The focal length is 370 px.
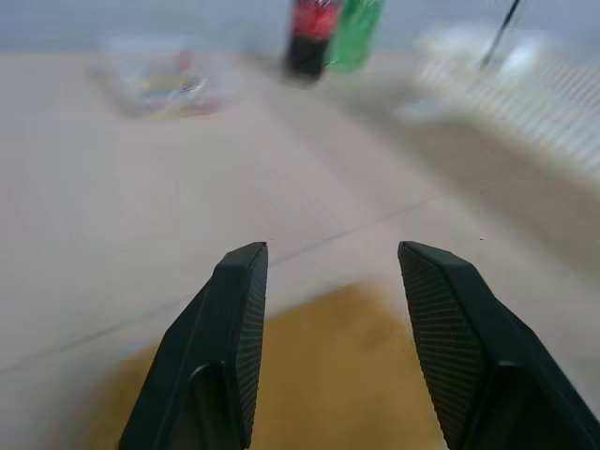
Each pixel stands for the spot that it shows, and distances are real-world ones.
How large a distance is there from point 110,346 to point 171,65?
35.1cm

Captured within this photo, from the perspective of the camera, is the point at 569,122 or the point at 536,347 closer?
the point at 536,347

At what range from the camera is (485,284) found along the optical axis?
71 millimetres

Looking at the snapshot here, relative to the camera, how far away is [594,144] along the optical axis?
364mm

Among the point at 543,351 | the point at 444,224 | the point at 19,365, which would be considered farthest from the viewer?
the point at 444,224

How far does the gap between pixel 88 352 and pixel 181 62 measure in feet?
1.19

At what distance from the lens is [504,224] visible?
0.30 m

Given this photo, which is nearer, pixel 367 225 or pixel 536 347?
pixel 536 347

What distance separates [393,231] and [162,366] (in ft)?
0.76

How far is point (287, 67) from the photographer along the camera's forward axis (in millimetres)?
485

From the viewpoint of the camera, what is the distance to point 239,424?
0.211 ft

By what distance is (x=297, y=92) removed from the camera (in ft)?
1.43

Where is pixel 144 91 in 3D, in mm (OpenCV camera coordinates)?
(-157, -137, 373)

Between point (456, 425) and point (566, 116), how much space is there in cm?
43.7

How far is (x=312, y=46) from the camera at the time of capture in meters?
0.49

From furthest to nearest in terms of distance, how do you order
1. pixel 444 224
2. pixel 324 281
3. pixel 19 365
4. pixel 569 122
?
pixel 569 122, pixel 444 224, pixel 324 281, pixel 19 365

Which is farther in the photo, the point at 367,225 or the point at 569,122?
the point at 569,122

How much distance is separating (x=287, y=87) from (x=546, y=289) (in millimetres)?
337

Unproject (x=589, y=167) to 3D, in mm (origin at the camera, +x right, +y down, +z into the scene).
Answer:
(296, -60, 373)

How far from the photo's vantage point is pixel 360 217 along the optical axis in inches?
10.94

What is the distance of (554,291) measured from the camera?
24.9 cm

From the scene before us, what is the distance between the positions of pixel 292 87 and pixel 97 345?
14.21 inches

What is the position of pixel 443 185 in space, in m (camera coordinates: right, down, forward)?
(0.131, -0.037, 0.335)
